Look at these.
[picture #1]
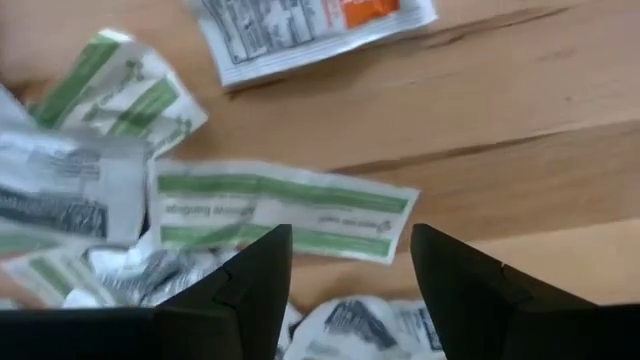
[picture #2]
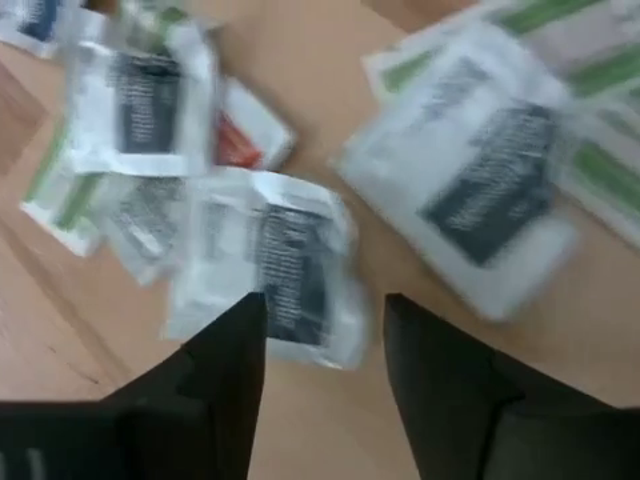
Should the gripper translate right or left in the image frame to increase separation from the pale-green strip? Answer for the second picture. left
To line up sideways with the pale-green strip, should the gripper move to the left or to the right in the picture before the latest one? left
